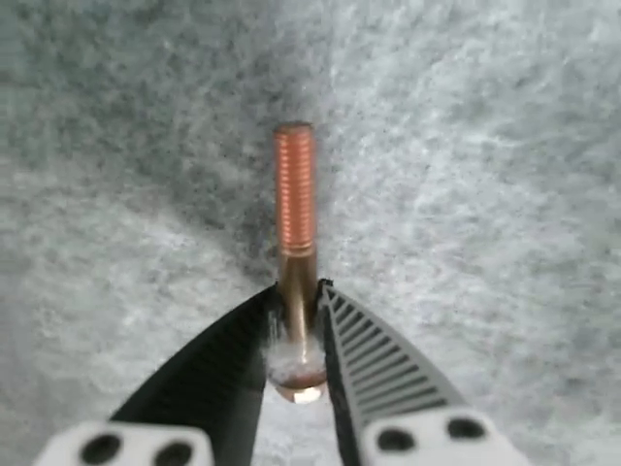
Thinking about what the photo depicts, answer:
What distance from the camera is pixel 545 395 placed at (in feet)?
0.49

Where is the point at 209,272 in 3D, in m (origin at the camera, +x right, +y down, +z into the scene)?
(-0.031, 0.012, 0.132)

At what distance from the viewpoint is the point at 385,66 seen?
98mm

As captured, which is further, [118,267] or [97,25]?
[118,267]

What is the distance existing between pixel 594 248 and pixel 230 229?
99 mm

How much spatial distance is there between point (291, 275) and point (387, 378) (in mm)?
37

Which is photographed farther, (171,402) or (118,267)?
(118,267)

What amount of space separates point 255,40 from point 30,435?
0.624 ft

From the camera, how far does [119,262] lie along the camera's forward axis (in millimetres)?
132

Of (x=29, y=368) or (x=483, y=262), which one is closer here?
(x=483, y=262)

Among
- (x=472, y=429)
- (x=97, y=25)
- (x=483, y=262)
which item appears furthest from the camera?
(x=483, y=262)

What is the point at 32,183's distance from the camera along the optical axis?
121 mm

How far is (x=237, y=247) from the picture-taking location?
0.13 metres

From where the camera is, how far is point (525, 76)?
9.7cm

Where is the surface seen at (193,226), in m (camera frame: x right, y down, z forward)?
(-0.033, -0.002, 0.123)

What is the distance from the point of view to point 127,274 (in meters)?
0.14

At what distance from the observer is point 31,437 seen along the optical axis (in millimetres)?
187

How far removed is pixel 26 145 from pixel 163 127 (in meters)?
0.04

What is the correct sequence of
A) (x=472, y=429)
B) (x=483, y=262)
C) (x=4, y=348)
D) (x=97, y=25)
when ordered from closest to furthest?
1. (x=472, y=429)
2. (x=97, y=25)
3. (x=483, y=262)
4. (x=4, y=348)

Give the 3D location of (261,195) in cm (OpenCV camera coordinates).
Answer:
(-1.3, -1.0, 11.7)

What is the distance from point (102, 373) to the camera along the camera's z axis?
16.0 centimetres

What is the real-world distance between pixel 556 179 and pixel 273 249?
0.08 m

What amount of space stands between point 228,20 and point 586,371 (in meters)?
0.15
